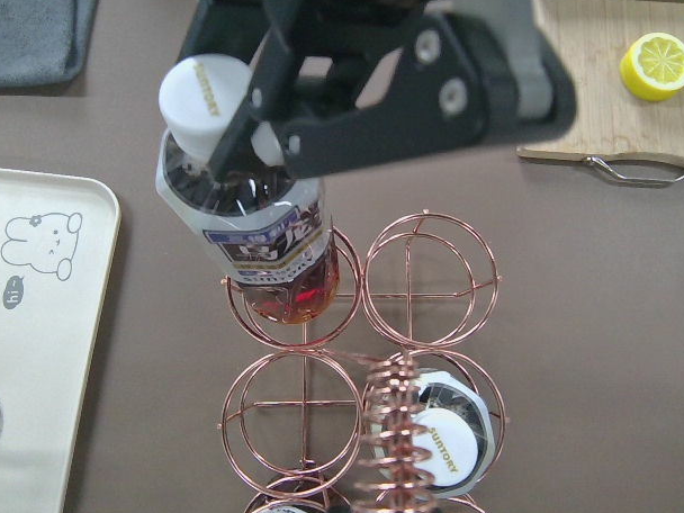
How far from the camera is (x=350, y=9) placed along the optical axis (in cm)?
12.8

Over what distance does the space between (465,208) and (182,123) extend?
1.120ft

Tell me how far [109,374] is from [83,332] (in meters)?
0.041

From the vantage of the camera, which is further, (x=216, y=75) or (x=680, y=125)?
(x=680, y=125)

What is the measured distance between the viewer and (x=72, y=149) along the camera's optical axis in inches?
18.51

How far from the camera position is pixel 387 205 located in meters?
0.470

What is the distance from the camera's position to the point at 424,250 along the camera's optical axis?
1.517ft

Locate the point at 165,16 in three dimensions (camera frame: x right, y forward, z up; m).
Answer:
(-0.168, 0.502, 0.230)

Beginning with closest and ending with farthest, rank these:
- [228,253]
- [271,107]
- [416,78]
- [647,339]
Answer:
[416,78], [271,107], [228,253], [647,339]

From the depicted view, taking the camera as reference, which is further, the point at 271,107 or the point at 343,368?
the point at 343,368

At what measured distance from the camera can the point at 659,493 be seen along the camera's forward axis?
1.397 ft

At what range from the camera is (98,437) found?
42.0 centimetres

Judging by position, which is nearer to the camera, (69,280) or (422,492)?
(422,492)

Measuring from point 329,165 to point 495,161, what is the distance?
38.0 cm

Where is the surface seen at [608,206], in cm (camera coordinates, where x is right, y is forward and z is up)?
(24.4, 47.7, 4.6)

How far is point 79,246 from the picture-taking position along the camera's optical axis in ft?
1.475

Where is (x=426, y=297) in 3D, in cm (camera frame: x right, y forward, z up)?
(7.4, 45.3, -3.6)

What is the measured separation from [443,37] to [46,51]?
0.494 meters

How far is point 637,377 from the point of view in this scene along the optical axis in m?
0.445

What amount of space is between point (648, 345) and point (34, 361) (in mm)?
518

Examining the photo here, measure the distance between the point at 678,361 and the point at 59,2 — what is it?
0.647 meters

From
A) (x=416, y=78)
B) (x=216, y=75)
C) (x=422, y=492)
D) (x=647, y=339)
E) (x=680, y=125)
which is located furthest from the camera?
(x=680, y=125)

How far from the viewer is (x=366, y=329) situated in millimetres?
445
